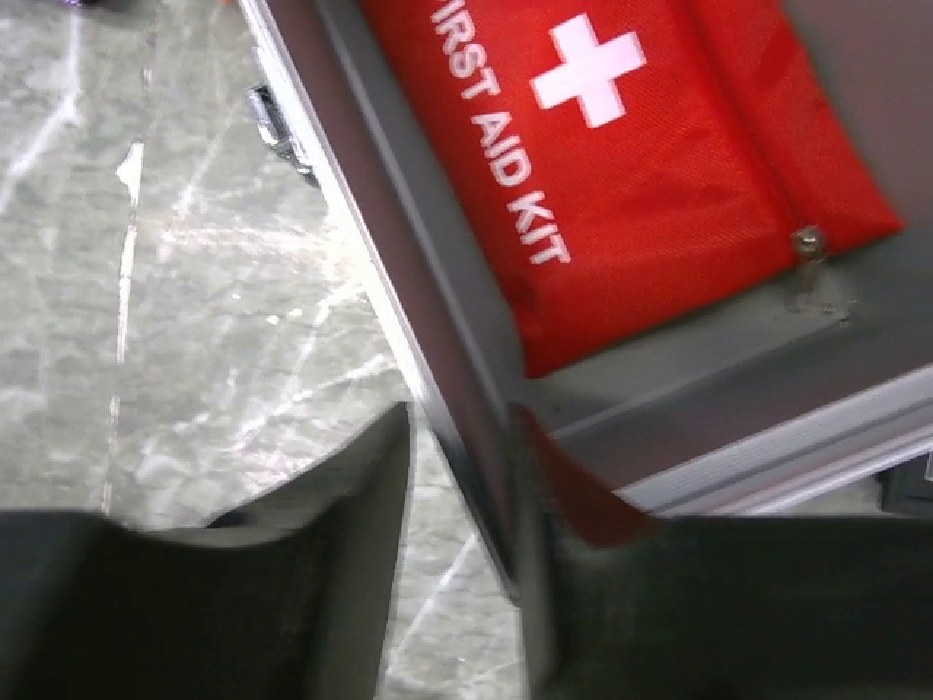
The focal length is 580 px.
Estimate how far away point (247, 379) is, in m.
0.255
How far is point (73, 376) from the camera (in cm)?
25.9
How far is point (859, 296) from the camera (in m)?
0.212
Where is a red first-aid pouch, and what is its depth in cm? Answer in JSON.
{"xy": [646, 156], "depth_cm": 19.3}
